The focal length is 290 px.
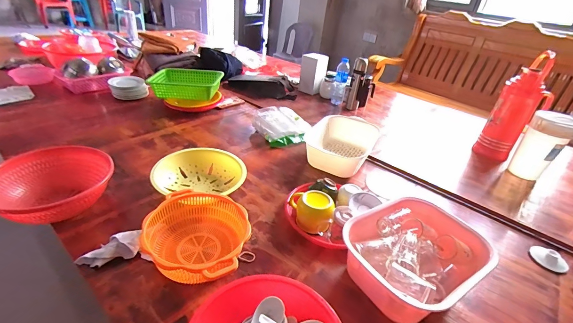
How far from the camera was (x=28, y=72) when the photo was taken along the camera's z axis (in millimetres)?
1438

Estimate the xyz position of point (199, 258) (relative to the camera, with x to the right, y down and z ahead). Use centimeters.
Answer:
(-19.8, 21.9, 65.4)

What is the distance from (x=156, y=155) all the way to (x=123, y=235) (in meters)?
0.417

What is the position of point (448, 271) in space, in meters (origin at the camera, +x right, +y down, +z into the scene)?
(0.356, 0.243, 0.636)

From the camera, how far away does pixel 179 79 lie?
4.580 ft

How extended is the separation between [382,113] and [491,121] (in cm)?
47.0

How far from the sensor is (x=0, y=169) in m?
0.706

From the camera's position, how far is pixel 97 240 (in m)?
0.683

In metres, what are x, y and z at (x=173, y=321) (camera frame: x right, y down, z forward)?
(-0.209, 0.296, 0.533)

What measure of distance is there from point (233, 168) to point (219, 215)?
21.1 cm

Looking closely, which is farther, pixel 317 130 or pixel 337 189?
pixel 317 130

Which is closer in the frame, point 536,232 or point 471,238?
point 471,238

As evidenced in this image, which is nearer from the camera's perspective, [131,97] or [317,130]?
[317,130]

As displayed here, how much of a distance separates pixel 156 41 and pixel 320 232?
1517 millimetres

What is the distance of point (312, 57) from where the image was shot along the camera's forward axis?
1553mm

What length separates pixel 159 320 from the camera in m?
0.529

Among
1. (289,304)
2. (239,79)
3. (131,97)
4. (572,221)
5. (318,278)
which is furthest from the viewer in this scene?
(239,79)

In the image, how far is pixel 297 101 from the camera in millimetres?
1515

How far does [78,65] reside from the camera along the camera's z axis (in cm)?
142.0

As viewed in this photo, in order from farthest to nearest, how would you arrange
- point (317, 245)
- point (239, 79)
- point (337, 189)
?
point (239, 79), point (337, 189), point (317, 245)

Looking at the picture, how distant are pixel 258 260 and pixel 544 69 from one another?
1145 mm

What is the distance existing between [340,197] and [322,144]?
1.212ft

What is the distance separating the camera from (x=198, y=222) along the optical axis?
73.1 centimetres
